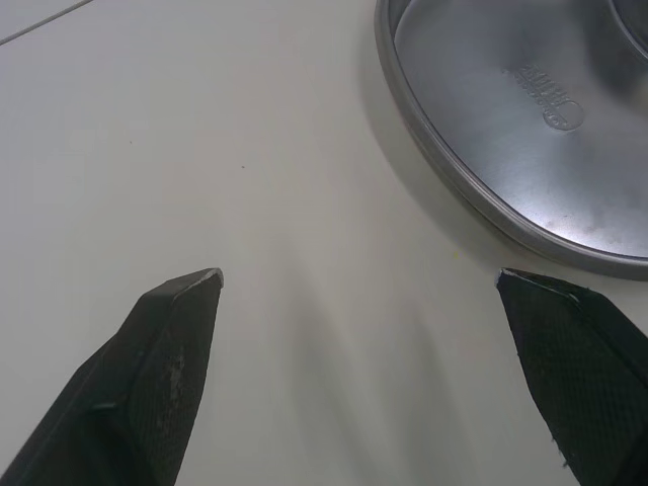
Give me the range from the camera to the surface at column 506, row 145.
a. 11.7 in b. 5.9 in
b
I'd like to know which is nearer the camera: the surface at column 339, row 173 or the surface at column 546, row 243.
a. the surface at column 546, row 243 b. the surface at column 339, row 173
a
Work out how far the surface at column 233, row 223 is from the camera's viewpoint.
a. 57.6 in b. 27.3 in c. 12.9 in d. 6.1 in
d
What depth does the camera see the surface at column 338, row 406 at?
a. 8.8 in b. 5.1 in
b
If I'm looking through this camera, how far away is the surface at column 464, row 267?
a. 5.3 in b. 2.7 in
a
